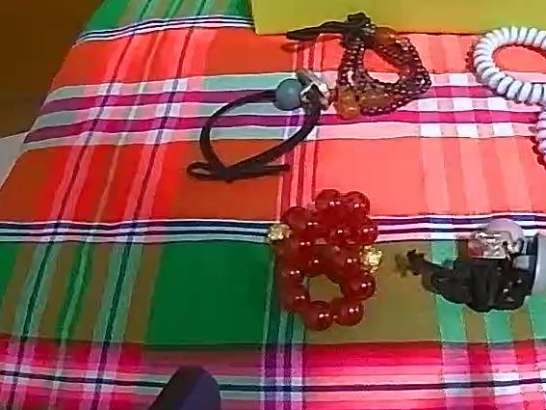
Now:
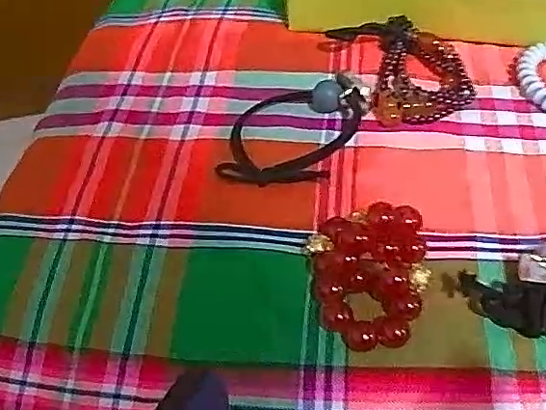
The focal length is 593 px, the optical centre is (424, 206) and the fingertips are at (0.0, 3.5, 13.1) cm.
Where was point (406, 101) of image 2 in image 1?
[364, 94]
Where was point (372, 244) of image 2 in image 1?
[324, 229]
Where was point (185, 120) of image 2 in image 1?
[159, 125]
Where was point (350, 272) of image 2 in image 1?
[306, 256]
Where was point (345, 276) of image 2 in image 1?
[301, 260]
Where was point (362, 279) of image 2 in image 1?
[318, 262]
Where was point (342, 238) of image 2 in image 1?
[296, 225]
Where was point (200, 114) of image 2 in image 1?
[173, 119]
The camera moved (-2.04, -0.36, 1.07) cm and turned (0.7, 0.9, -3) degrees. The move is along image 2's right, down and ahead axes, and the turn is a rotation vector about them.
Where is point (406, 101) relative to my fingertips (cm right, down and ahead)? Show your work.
In image 1: (364, 94)
Lens distortion: small
Without the rotation = (364, 94) rotated by (-0.7, -0.9, 3) degrees = (360, 98)
Shift in x = 360 - 406 = -46 px
Pixels from centre = 360 - 424 = -64 px
Depth = (focal length · move right - pixels from centre · move ahead) / shift = (593 · (-2.04) - (-64) · 1.07) / (-46) = (-1209.72 - (-68.48)) / (-46) = -1141.24 / (-46) = 24.8 cm
Right of the camera = (x - centre x) · depth / focal length = (406 - 424) · 24.8 / 593 = -0.8 cm
Down from the camera = (y - centre y) · depth / focal length = (101 - 206) · 24.8 / 593 = -4.4 cm
Offset = (right, down, depth) - fingertips = (-0.8, -4.4, 24.8) - (0.0, 3.5, 13.1) = (-0.8, -7.9, 11.7) cm
If I closed now, would that point be between the fingertips? no
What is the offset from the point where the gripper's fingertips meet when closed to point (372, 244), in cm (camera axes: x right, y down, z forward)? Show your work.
In image 1: (324, 229)
Lens distortion: small
Without the rotation = (324, 229) rotated by (-0.7, -0.9, 3) degrees = (313, 231)
Shift in x = 313 - 372 = -59 px
Pixels from centre = 313 - 424 = -111 px
Depth = (focal length · move right - pixels from centre · move ahead) / shift = (593 · (-2.04) - (-111) · 1.07) / (-59) = (-1209.72 - (-118.77)) / (-59) = -1090.95 / (-59) = 18.5 cm
Right of the camera = (x - centre x) · depth / focal length = (372 - 424) · 18.5 / 593 = -1.6 cm
Down from the camera = (y - centre y) · depth / focal length = (244 - 206) · 18.5 / 593 = 1.2 cm
Offset = (right, down, depth) - fingertips = (-1.6, 1.2, 18.5) - (0.0, 3.5, 13.1) = (-1.6, -2.3, 5.4) cm
If I closed now, would that point be between the fingertips? no
